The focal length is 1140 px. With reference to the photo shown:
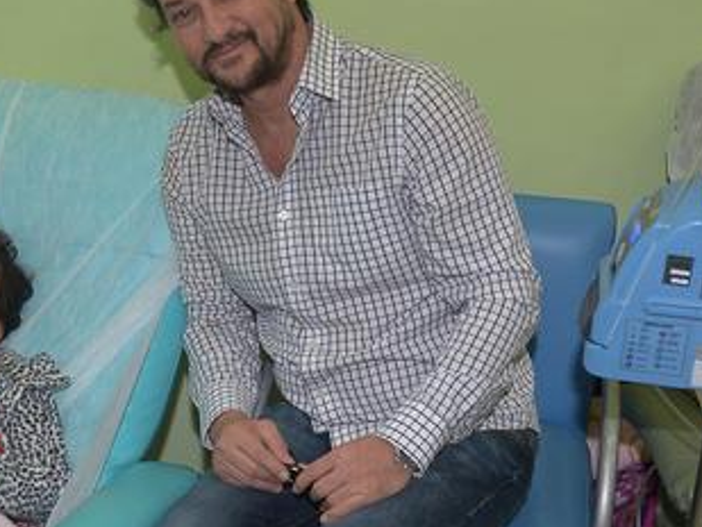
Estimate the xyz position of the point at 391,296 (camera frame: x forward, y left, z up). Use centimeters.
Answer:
(167, -6, -5)

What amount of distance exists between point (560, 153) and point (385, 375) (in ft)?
2.23

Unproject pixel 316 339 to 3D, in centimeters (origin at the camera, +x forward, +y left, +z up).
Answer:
(170, 5, -11)

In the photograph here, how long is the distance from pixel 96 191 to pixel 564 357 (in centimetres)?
83

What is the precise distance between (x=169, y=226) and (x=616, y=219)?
842mm

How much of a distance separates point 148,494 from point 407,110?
63cm

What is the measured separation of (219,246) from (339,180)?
0.75ft

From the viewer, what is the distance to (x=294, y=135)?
1.66 meters

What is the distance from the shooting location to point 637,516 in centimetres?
203

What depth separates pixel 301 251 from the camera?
1.63m

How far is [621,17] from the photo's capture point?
81.2 inches

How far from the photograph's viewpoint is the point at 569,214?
195 cm

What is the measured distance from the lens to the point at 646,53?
208 cm

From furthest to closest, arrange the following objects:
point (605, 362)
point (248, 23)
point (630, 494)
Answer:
point (630, 494) > point (248, 23) > point (605, 362)

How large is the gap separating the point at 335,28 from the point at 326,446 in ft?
2.52

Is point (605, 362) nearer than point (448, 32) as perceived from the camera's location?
Yes

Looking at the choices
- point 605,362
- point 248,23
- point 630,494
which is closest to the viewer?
point 605,362

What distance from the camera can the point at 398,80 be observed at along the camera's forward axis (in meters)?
1.61

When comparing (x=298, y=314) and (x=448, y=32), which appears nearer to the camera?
(x=298, y=314)

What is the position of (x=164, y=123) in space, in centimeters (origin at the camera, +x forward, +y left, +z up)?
(184, 30, 23)

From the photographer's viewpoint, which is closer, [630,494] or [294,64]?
[294,64]

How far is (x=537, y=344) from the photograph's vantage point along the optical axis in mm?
1971

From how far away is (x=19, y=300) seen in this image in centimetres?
179
